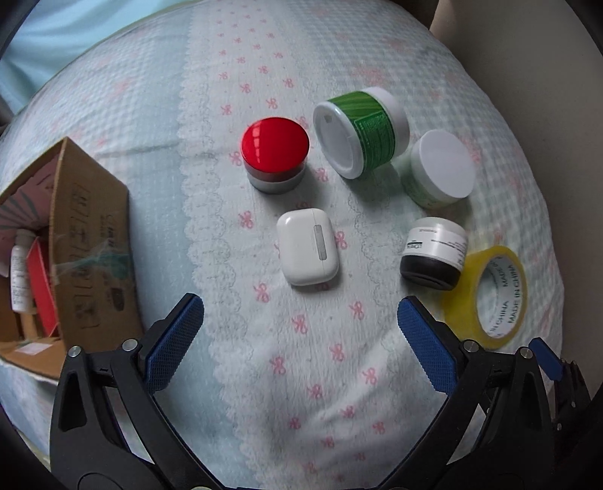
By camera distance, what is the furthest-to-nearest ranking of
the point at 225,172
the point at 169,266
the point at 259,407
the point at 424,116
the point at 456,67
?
the point at 456,67 → the point at 424,116 → the point at 225,172 → the point at 169,266 → the point at 259,407

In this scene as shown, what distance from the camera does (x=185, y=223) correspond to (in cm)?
17.8

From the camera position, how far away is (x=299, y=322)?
166 millimetres

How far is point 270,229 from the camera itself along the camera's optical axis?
0.18m

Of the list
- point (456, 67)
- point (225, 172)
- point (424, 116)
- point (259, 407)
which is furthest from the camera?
point (456, 67)

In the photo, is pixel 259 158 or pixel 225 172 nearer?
pixel 259 158

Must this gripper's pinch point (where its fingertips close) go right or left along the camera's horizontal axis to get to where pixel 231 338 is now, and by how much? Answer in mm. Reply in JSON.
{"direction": "left", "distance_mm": 53}

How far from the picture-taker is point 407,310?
3.89 inches

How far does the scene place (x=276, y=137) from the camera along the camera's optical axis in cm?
15.9

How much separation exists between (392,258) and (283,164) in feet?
0.38

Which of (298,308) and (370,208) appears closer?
(298,308)

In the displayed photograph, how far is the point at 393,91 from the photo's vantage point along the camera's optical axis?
0.22 m

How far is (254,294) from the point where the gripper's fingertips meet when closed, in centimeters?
5.4

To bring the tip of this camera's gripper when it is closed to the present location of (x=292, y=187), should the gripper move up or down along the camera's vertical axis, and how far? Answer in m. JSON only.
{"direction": "up", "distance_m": 0.070}

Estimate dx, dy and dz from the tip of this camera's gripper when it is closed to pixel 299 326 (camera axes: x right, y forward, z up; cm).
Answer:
(-0.2, 3.4, -3.7)

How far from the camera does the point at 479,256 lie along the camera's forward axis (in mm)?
154

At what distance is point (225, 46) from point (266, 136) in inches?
8.26

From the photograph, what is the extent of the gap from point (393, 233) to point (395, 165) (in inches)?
2.66

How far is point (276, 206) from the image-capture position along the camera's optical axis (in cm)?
18.6

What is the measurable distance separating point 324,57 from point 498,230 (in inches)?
11.46

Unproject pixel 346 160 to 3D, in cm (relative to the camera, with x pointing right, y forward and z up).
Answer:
(3.4, 17.1, 5.4)

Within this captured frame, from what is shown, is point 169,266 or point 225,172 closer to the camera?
point 169,266

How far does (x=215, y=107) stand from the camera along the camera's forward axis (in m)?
0.20

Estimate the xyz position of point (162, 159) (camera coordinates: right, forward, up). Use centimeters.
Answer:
(-13.3, 18.8, 6.9)

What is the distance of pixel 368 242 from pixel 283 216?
7.3 cm

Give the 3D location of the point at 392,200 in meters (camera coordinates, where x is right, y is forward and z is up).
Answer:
(0.081, 0.194, 0.027)

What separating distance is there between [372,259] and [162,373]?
165mm
